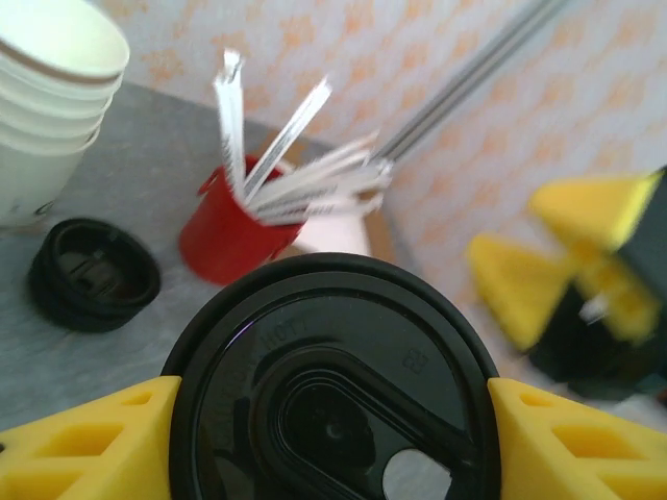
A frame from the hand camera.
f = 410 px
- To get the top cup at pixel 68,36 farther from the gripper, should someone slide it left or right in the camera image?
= left
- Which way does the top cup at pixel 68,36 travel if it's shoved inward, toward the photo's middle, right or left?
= right
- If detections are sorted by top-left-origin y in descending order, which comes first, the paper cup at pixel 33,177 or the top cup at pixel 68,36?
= the paper cup
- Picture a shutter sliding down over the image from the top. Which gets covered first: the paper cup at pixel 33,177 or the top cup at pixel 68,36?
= the top cup
